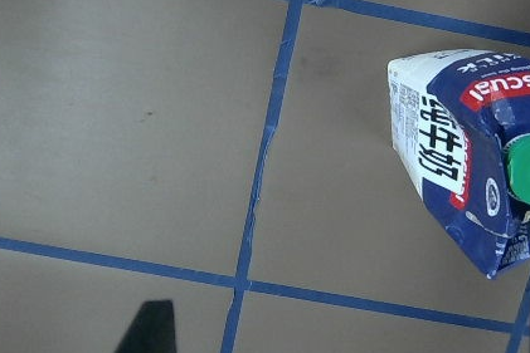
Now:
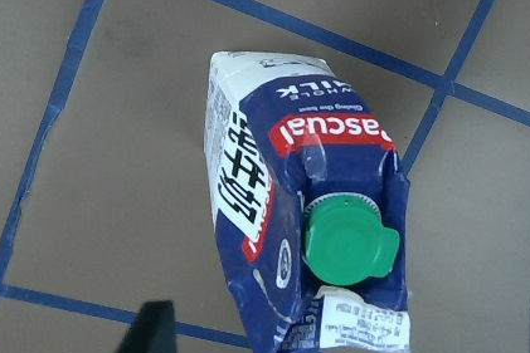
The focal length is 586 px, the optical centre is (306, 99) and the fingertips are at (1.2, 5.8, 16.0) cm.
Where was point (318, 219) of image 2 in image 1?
[515, 154]
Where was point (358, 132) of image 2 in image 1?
out of view
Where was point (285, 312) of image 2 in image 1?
[501, 230]
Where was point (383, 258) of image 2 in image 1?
out of view
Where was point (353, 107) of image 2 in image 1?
[526, 67]
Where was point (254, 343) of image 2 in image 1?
[479, 261]
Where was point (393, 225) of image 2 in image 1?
out of view
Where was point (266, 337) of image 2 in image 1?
[488, 255]
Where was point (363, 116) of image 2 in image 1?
out of view
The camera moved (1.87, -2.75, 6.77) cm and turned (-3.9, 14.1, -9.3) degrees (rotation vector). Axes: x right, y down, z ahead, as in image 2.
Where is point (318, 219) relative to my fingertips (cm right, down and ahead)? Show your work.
In image 1: (515, 154)
Lens distortion: small
With the camera's turn undone = (515, 154) rotated by (3.9, -14.1, 9.3) degrees = (355, 132)
Disparity in y = 132 − 219 = -87 px
Pixels from centre = 132 − 99 = 33 px
Depth = (focal length × move down − pixels from centre × move ahead) / disparity = (586 × (-2.75) − 33 × 6.77) / (-87) = (-1611.5 − 223.41) / (-87) = -1834.91 / (-87) = 21.1 cm
Right of the camera = (x − centre x) × depth / focal length = (318 − 306) × 21.1 / 586 = 0.4 cm
Down from the camera = (y − centre y) × depth / focal length = (219 − 99) × 21.1 / 586 = 4.3 cm
From the fingertips = (right, down, depth) − fingertips = (0.4, 4.3, 21.1) − (1.2, 5.8, 16.0) = (-0.8, -1.5, 5.1) cm
Is that point where the fingertips would close? no
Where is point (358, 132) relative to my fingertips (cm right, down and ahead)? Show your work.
In image 1: out of view, so can't triangulate
Depth ≈ 22.7 cm
Right of the camera = (x − centre x) × depth / focal length = (358 − 306) × 22.7 / 586 = 2.0 cm
Down from the camera = (y − centre y) × depth / focal length = (132 − 99) × 22.7 / 586 = 1.3 cm
From the fingertips = (right, down, depth) − fingertips = (2.0, 1.3, 22.7) − (1.2, 5.8, 16.0) = (0.8, -4.5, 6.7) cm
Is that point where the fingertips would close? no
